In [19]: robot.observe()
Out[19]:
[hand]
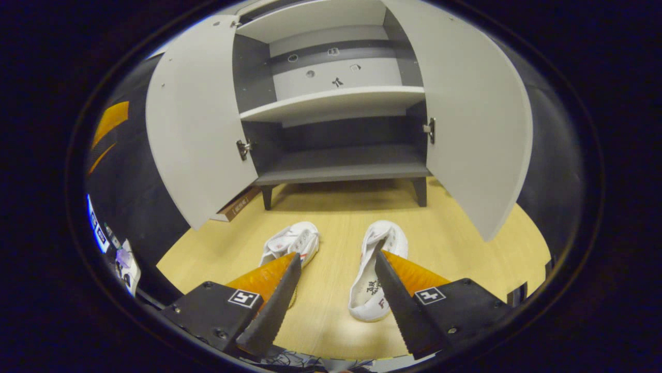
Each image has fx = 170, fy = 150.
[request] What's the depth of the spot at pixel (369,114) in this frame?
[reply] 517 mm.
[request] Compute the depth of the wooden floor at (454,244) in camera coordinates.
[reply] 273 mm.
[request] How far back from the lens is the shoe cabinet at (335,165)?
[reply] 438 mm.
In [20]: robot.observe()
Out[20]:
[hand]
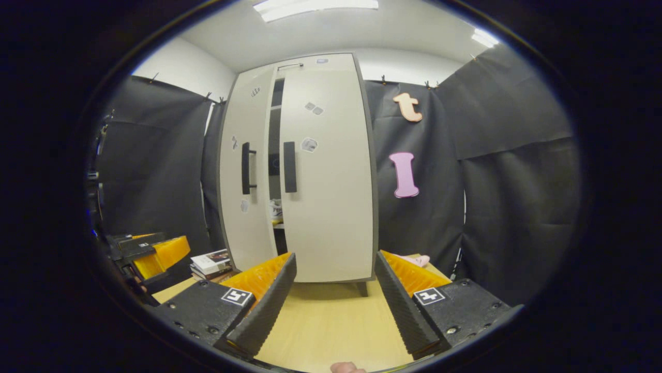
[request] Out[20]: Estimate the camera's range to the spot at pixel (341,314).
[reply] 392 mm.
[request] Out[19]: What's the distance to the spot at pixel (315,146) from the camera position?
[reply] 624 mm.
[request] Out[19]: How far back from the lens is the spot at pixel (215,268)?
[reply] 296 mm.
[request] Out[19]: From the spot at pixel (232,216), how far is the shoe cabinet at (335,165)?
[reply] 391 mm.
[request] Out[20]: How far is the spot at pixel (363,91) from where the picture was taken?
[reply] 447 mm.
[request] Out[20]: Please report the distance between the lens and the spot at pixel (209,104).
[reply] 796 mm.
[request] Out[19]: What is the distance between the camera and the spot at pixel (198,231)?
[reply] 438 mm.
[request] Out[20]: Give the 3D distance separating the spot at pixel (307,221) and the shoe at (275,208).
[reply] 124 mm.
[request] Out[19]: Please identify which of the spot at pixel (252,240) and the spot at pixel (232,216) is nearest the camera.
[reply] The spot at pixel (252,240).
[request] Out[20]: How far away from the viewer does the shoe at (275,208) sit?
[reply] 486 mm.
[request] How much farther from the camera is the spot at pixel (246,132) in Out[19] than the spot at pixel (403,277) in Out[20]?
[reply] 291 mm.
